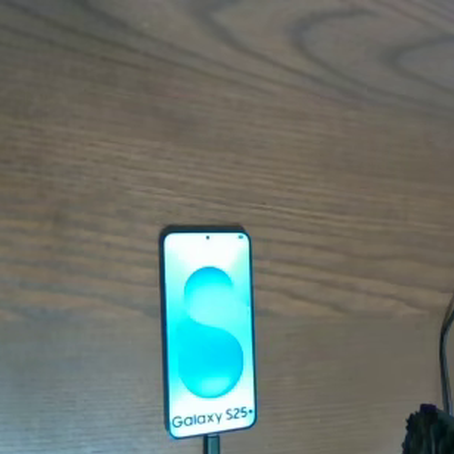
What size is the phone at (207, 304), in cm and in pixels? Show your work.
True span ≈ 15.9 cm
Endpoints: (204, 228), (212, 432)
Apparent span = √((212 − 204)² + (432 − 228)²) = 204 px
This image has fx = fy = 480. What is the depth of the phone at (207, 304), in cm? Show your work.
Distance = focal length × true span ÷ apparent span = 480 × 15.9 ÷ 204 = 37.4 cm
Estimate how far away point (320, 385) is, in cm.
41.7
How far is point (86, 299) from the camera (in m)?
0.35
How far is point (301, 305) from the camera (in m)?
0.41
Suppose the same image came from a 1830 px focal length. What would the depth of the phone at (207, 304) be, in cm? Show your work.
Distance = focal length × true span ÷ apparent span = 1830 × 15.9 ÷ 204 = 142.6 cm
